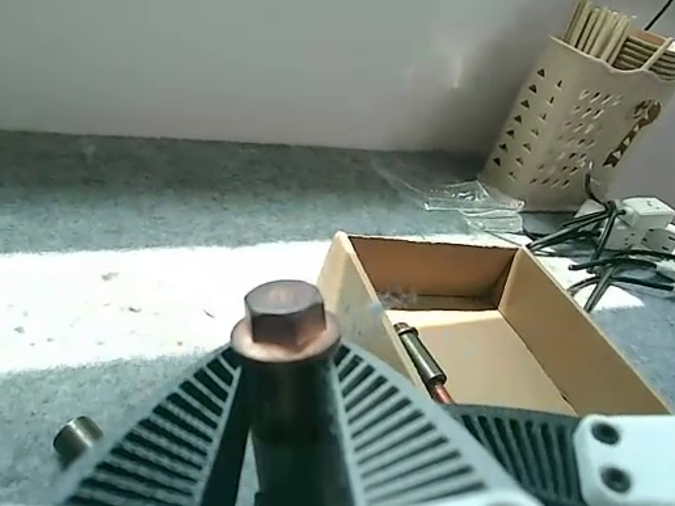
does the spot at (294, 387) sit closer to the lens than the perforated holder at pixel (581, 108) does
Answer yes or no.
yes

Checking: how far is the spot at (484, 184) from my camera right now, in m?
0.70

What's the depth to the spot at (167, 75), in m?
0.55

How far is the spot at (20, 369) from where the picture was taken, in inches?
12

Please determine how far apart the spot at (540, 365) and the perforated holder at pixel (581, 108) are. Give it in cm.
30

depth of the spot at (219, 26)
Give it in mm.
539

